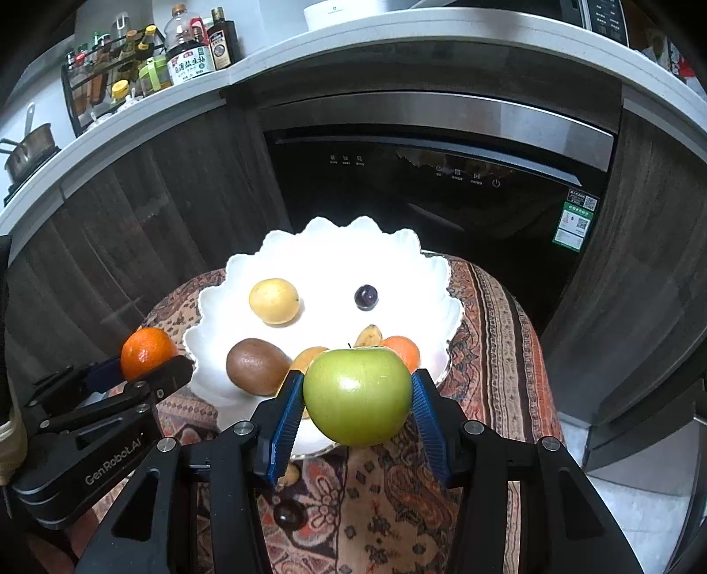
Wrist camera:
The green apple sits 9.5 centimetres from the camera.
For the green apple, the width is 4.3 centimetres.
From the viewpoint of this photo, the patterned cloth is 26.1 centimetres away.
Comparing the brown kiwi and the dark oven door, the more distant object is the dark oven door.
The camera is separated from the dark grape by 16.8 centimetres.
